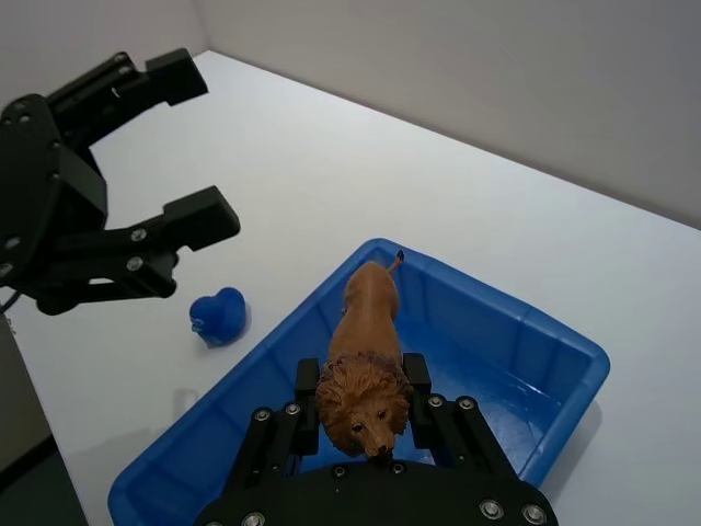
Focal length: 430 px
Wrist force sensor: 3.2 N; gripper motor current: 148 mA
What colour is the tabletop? The tabletop is white.
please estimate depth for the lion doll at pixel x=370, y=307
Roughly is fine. 0.18 m
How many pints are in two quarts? There are four pints in two quarts.
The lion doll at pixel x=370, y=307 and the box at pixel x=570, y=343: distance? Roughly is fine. 0.14 m
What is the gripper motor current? The gripper motor current is 148 mA.
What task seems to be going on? Moving a toy into or out of a bin
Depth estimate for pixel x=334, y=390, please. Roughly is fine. 0.15 m
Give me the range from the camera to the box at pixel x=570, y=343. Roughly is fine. 0.24 m
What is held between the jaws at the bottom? A toy lion
